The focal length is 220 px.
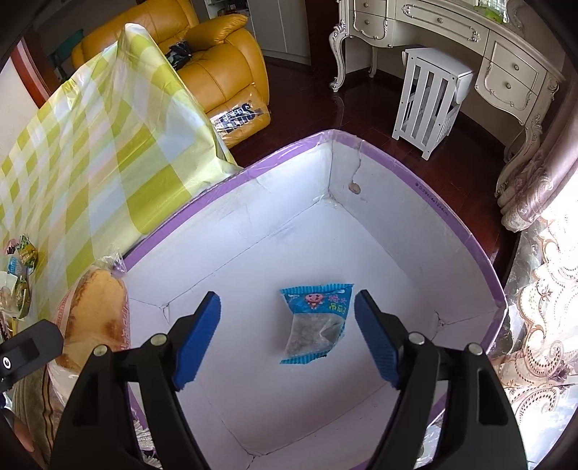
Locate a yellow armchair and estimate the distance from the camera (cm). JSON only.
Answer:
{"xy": [224, 65], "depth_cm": 70.2}

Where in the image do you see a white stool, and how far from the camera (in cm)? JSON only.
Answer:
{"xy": [430, 98], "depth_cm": 63.5}

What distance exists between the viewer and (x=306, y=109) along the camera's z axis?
113.5cm

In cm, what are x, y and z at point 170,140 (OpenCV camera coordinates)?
(-12.1, -10.1, 19.1)

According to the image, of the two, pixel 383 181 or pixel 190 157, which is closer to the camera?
pixel 190 157

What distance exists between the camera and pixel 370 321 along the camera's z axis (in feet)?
0.294

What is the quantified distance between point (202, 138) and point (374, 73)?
1720mm

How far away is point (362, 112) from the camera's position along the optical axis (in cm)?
108.3

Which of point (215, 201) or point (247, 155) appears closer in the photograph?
point (215, 201)

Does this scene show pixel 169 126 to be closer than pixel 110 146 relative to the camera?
Yes

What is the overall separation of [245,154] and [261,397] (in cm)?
100.3

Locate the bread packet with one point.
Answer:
(94, 318)

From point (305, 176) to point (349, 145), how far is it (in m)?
0.061

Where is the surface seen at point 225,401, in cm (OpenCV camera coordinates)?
(-7.2, 18.8, 19.7)

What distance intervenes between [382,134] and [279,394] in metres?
1.172

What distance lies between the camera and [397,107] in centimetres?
109.4

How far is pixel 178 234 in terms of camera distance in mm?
195

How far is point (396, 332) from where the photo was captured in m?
0.074

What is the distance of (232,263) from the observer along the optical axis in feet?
0.912

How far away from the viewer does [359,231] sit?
276 millimetres

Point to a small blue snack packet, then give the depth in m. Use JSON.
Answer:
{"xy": [314, 322], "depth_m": 0.203}
